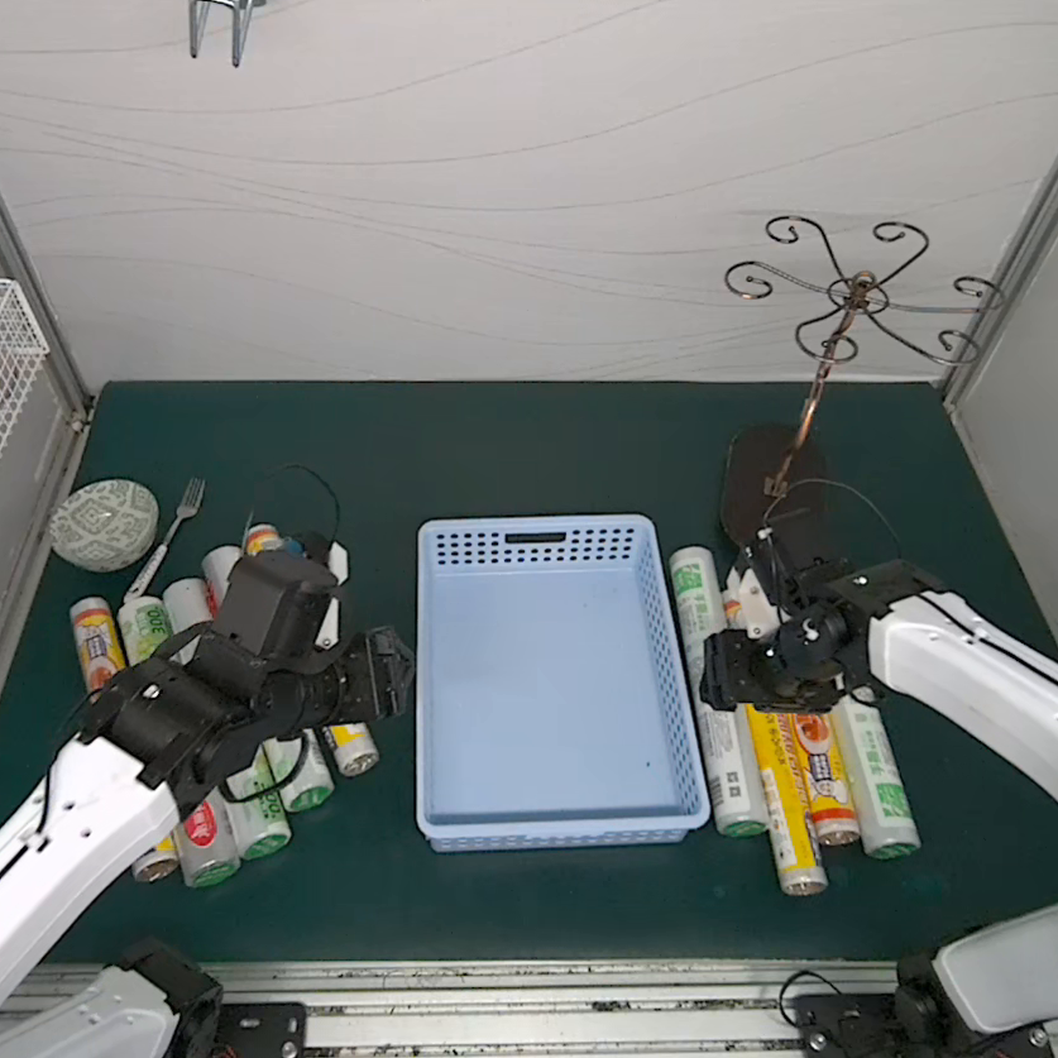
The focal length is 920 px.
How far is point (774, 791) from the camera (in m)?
0.860
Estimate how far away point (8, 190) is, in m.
1.024
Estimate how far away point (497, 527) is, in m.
1.006
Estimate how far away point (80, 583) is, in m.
1.040
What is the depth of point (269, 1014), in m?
0.759
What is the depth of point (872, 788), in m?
0.854
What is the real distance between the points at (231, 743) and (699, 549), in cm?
63.0
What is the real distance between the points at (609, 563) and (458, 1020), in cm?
47.9
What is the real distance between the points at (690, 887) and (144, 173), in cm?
91.4
